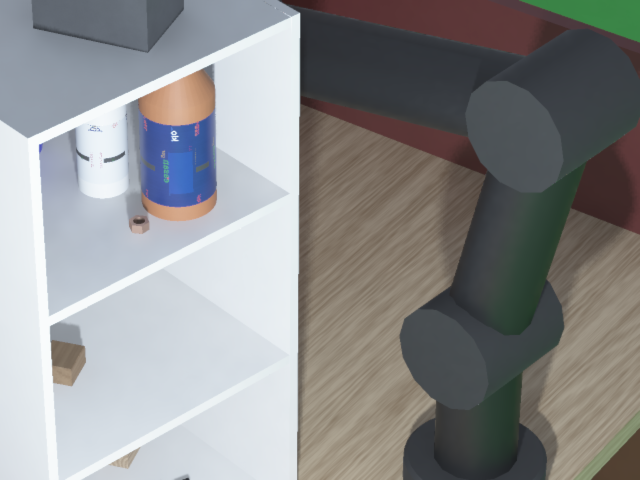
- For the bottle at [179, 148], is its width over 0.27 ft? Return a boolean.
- false
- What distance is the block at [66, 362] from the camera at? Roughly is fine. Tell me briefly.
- Close to 8 ft.
